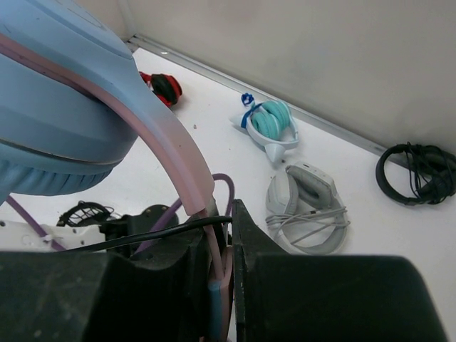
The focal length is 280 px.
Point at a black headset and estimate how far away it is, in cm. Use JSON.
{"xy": [432, 165], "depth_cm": 66.6}
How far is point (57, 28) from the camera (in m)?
0.076
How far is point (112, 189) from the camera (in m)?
0.667
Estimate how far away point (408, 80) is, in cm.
57.5
